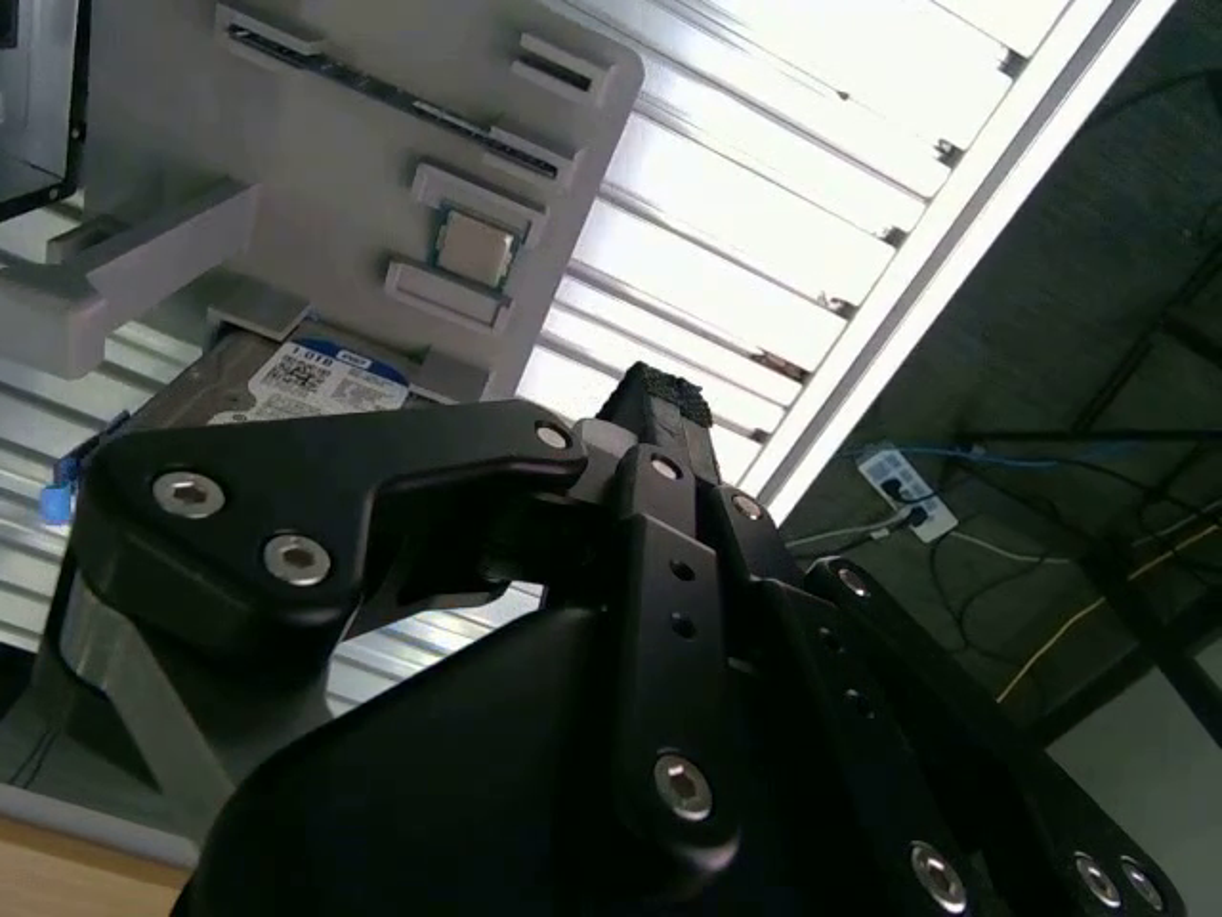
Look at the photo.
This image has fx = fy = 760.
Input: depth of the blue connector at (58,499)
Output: 24.0 cm.
